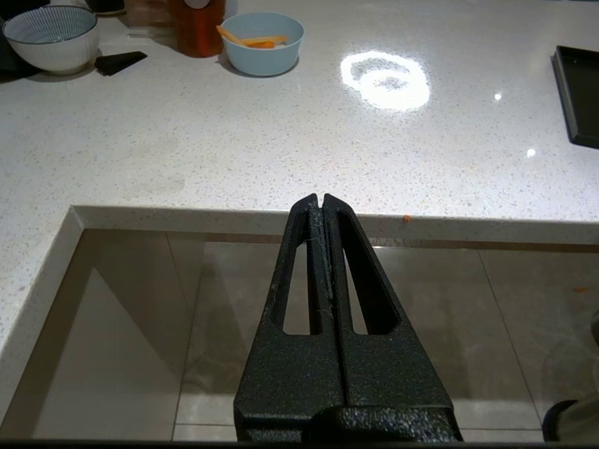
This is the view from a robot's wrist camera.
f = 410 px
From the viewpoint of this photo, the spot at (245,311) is 132 cm away.
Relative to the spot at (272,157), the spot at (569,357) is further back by 82 cm.
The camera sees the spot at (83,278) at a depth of 46 cm.
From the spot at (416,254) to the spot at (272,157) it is 115 cm.
